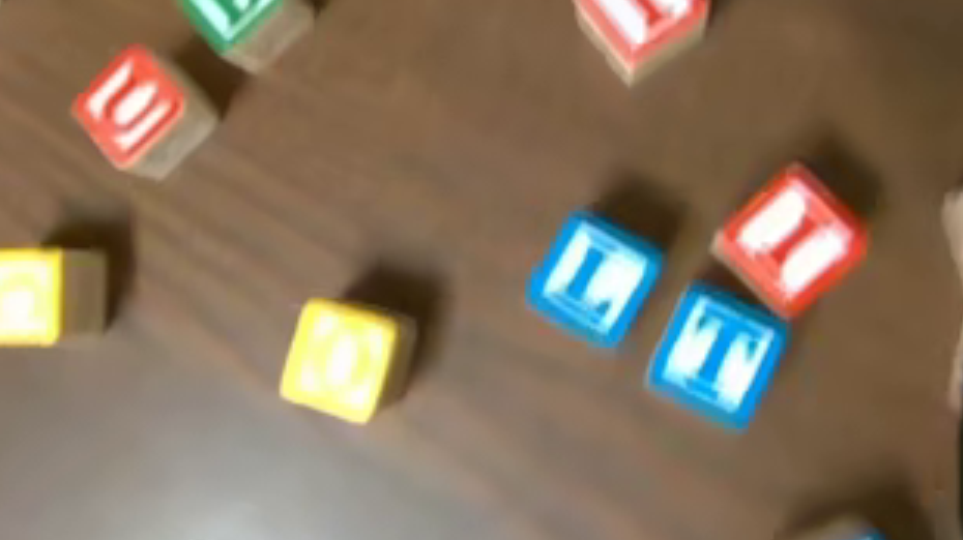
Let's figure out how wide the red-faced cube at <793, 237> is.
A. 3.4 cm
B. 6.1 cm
A
